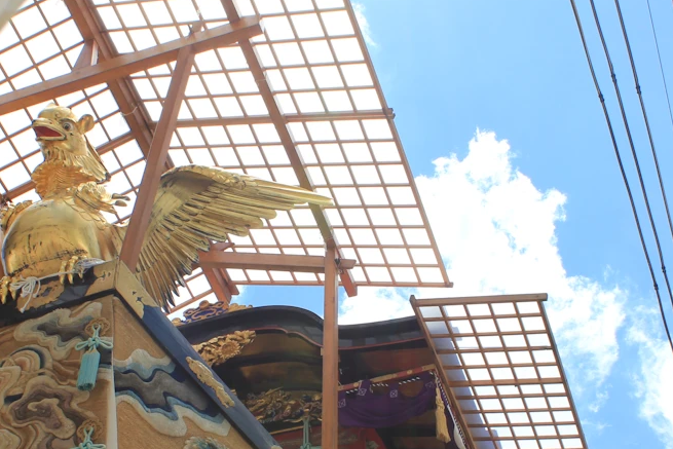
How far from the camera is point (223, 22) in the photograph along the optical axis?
35.8ft

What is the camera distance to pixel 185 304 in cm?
1308

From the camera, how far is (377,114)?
10.9m

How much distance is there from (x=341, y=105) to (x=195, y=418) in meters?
5.55

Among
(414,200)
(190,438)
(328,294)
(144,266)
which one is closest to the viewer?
(190,438)

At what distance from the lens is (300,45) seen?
1063 cm

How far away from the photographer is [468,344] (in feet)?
35.2

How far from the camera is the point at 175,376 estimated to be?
609cm

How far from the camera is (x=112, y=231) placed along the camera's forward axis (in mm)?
7021

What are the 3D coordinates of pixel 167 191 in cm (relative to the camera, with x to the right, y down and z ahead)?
(-133, -26, 776)

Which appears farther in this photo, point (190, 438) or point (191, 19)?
point (191, 19)

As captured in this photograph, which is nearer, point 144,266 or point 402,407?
point 144,266

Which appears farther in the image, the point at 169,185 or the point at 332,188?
the point at 332,188

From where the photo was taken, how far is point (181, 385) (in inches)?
241

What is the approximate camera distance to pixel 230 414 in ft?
21.2

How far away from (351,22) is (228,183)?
10.9ft

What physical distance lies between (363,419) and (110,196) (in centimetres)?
417

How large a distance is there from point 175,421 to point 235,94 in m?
5.99

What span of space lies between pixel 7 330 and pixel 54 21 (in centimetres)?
592

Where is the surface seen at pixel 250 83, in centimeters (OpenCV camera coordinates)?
(-96, -156, 1108)

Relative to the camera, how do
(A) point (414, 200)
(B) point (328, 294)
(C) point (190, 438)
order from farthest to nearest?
(A) point (414, 200), (B) point (328, 294), (C) point (190, 438)

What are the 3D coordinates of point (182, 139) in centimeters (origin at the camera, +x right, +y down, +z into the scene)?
(-186, -102, 1191)

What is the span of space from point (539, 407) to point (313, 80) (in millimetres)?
4592
